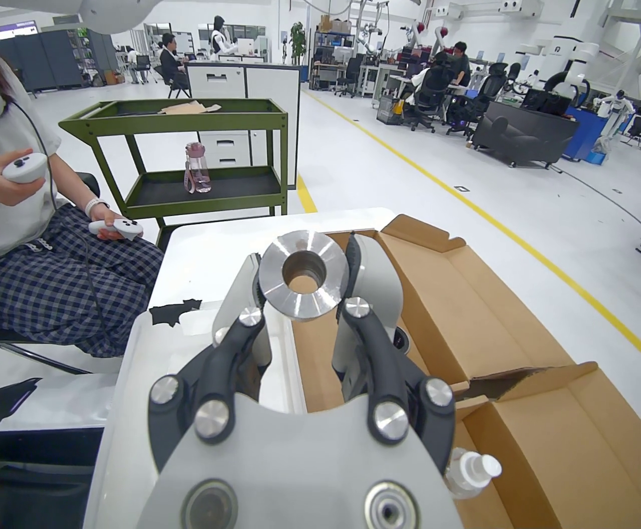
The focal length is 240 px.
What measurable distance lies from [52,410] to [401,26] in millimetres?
6895

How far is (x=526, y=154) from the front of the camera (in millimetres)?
2824

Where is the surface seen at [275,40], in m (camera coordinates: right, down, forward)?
(-0.780, -4.897, 5.213)

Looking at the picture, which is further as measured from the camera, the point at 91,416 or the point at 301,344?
the point at 91,416

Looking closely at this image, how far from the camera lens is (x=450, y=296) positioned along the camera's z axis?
1.366ft

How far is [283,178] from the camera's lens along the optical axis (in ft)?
3.248

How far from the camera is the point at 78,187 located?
0.639 m

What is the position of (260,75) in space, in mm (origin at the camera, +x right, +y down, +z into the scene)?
(-330, -1185, 1535)

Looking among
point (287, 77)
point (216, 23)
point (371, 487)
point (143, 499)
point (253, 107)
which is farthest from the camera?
point (216, 23)

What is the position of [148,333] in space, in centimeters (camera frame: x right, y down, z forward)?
(-22.0, 10.7, 32.0)

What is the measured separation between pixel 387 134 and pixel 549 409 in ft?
12.844

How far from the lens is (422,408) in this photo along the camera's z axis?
66mm

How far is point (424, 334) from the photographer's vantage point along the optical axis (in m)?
0.363

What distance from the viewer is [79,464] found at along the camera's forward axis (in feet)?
1.687

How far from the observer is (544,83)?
8.567 feet

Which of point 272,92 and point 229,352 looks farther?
point 272,92

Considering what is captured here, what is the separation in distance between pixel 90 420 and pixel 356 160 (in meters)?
2.754

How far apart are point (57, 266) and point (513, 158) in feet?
13.719

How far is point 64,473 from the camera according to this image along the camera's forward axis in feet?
1.559

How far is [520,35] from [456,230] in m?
4.990

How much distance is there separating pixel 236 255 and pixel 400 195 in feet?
6.207

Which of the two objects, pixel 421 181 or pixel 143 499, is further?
pixel 421 181

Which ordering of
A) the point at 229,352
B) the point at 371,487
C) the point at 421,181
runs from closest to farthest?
1. the point at 371,487
2. the point at 229,352
3. the point at 421,181
